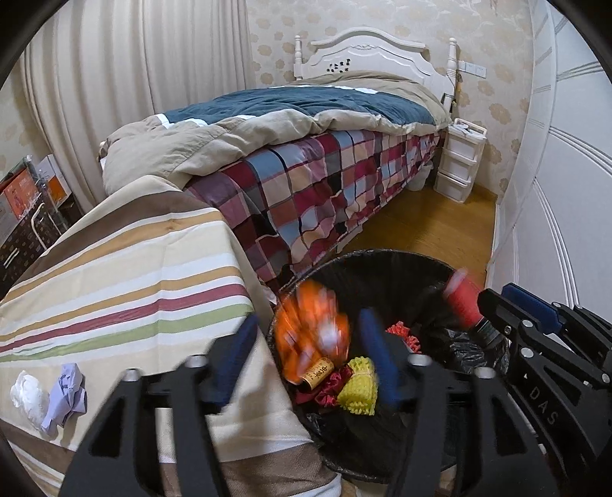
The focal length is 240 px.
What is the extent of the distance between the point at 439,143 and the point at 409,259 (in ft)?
4.943

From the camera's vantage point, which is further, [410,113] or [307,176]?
[410,113]

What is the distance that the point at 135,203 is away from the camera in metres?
0.223

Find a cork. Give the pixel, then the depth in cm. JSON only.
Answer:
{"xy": [319, 371], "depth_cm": 25.6}

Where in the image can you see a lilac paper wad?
[65,398]

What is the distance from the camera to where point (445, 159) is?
131.2 cm

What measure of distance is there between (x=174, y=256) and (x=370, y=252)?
22.6 cm

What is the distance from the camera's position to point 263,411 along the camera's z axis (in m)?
0.105

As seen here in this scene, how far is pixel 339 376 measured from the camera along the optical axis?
0.264m

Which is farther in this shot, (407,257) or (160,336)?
(407,257)

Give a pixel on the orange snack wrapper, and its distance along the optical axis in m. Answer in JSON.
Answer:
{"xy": [312, 333], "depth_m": 0.255}

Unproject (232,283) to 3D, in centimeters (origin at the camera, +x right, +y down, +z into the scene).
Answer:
(-5.7, 2.0, 17.2)

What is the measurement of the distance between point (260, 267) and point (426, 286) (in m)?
0.343

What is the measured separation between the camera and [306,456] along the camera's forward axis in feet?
0.286

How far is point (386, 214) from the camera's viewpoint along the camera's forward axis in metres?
1.294

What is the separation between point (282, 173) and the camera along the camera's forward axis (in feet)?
1.470

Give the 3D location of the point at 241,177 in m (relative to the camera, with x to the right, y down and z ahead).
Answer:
(-0.117, -0.142, 0.386)

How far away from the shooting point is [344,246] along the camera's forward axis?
3.603 feet

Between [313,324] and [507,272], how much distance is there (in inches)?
33.13

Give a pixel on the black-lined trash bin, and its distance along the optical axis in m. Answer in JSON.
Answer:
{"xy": [383, 264], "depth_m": 0.296}

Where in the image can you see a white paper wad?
(27, 394)

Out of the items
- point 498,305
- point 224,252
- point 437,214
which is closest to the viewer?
point 498,305
